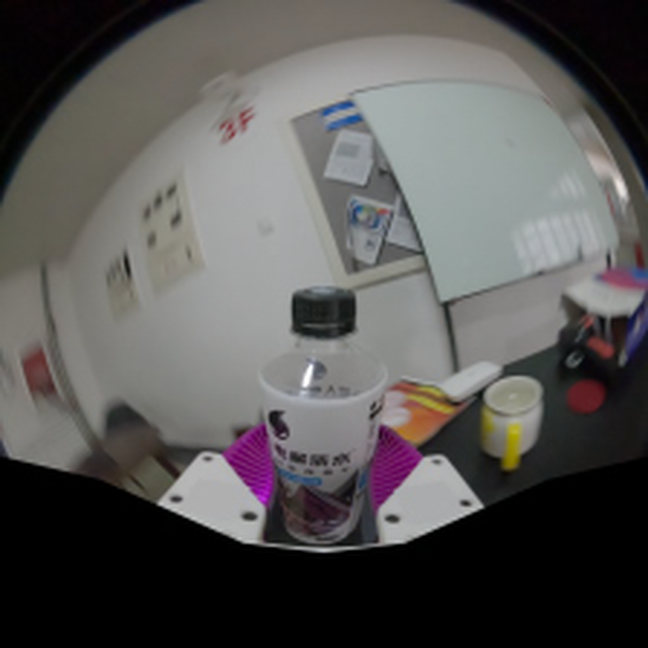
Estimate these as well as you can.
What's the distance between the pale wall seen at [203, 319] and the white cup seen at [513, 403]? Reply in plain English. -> ~1570 mm
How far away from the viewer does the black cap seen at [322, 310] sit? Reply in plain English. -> Looks like 97 mm.
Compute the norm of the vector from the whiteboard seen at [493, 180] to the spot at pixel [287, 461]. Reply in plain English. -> Looks like 941 mm.
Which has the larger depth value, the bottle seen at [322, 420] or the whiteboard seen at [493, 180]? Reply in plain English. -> the whiteboard
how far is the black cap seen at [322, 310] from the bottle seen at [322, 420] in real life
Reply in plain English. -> My estimate is 42 mm.
